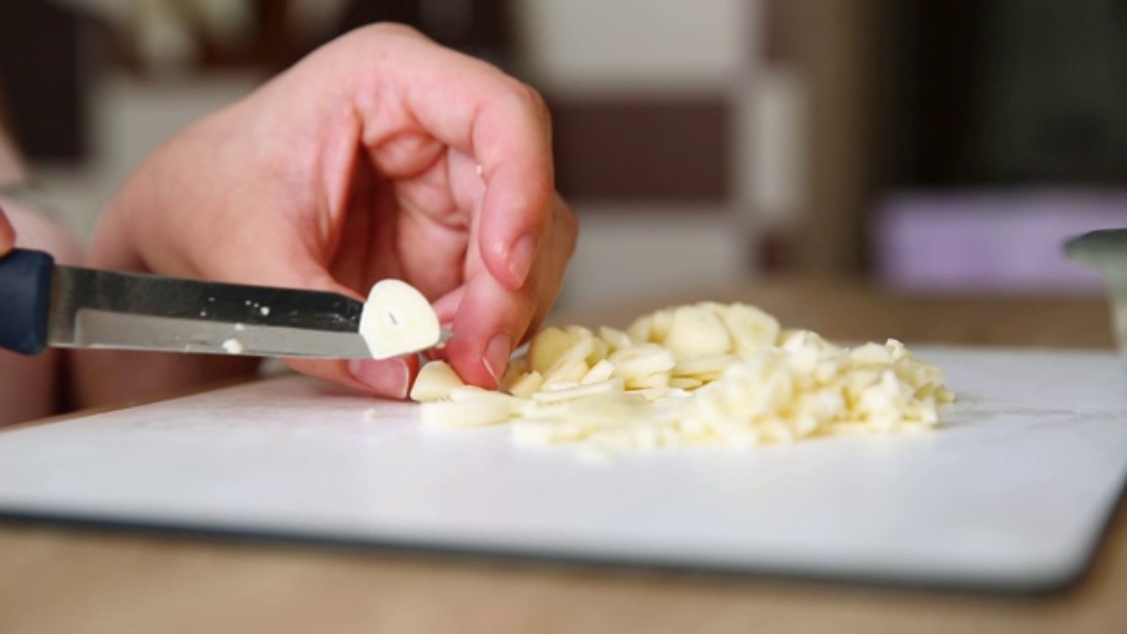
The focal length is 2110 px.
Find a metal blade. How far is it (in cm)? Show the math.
Pixel: (199, 316)
Edge pixels: (51, 305), (358, 330)
Size in the image = √((358 − 51)² + (330 − 305)²) = 308 px
Physical size ≈ 7.4 cm
Depth = focal length × physical size ÷ size in the image = 2110 × 7.4 ÷ 308 = 50.7 cm
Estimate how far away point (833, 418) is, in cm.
47.4
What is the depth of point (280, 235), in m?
0.55
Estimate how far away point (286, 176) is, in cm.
57.4
